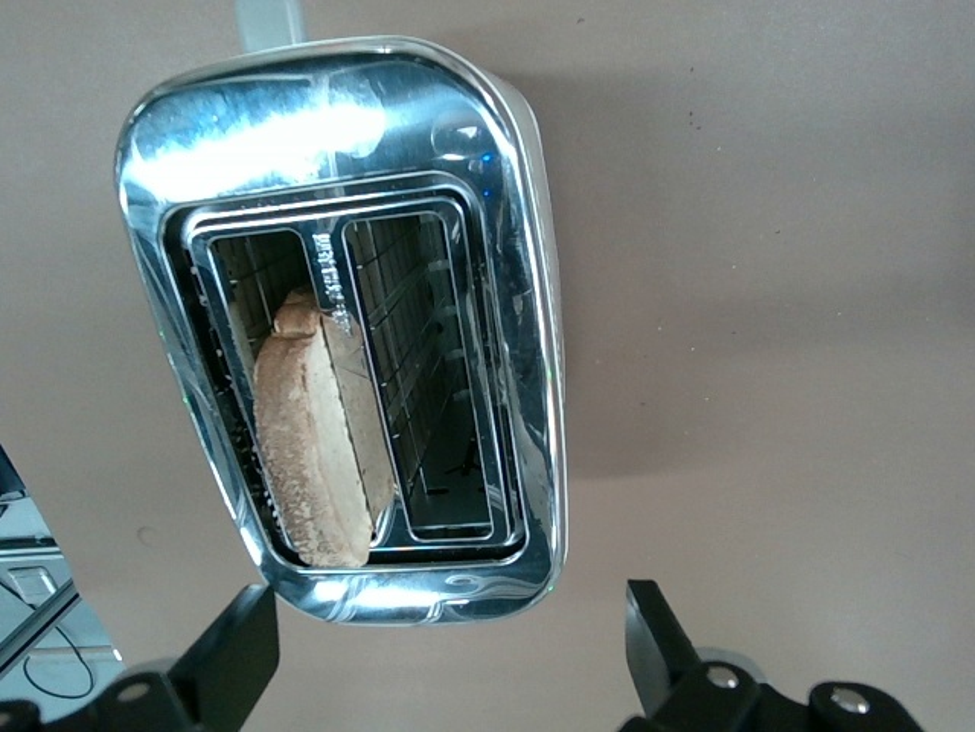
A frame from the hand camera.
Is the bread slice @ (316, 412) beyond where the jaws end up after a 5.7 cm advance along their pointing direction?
No
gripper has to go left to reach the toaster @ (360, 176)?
Yes
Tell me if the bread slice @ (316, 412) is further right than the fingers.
No
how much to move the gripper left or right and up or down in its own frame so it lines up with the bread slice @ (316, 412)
Left 0.050 m, then up 0.045 m
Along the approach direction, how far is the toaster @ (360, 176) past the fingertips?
About 0.042 m
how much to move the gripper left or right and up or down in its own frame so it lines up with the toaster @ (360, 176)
Left 0.034 m, then up 0.124 m
